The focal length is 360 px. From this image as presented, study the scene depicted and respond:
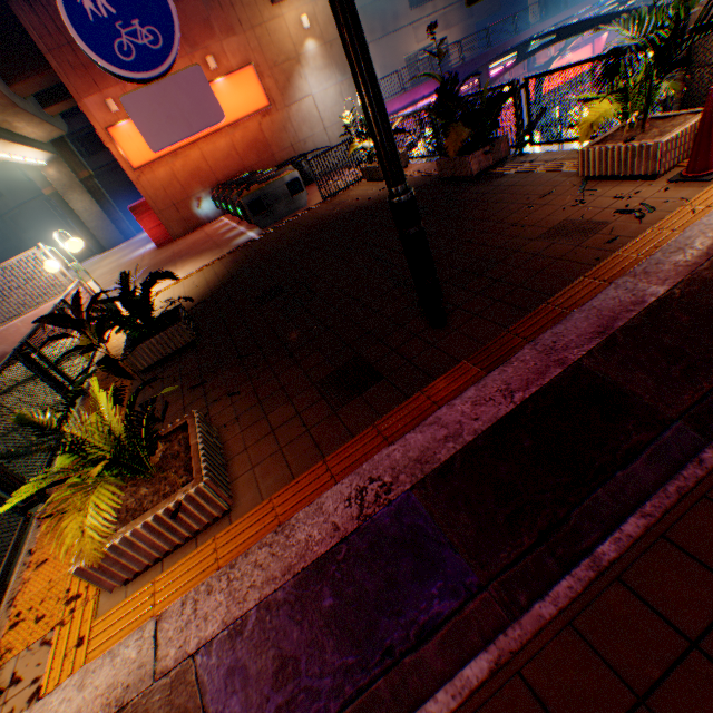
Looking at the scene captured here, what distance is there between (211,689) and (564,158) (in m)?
7.98

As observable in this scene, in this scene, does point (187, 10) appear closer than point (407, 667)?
No

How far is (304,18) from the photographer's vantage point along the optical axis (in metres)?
15.5

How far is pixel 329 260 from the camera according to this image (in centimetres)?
670

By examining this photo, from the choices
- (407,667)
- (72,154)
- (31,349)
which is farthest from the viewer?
(72,154)

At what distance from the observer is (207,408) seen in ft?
14.0

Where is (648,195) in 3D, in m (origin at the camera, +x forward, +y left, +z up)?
(4.20, -3.44, 1.90)

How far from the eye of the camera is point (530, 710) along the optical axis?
1.60 metres

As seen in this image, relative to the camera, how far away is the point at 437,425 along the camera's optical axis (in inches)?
107

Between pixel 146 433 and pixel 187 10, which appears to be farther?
pixel 187 10

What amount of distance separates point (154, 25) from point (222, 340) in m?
4.18

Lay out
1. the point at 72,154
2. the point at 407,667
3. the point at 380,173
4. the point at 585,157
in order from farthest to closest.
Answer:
1. the point at 72,154
2. the point at 380,173
3. the point at 585,157
4. the point at 407,667

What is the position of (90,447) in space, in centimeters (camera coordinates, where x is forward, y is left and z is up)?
(276, 206, -70)

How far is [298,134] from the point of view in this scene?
17.5 metres

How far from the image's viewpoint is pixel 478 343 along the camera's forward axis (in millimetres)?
3332

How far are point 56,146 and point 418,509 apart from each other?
33.1 metres

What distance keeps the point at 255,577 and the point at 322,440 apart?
113 cm

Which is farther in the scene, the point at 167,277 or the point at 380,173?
the point at 380,173

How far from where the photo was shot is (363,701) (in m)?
1.80

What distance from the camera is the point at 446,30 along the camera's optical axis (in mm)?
42531

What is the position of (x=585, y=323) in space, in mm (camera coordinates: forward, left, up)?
(2932, -1883, 270)

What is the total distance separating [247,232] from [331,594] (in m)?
11.8

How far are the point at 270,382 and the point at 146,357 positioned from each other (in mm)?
2798
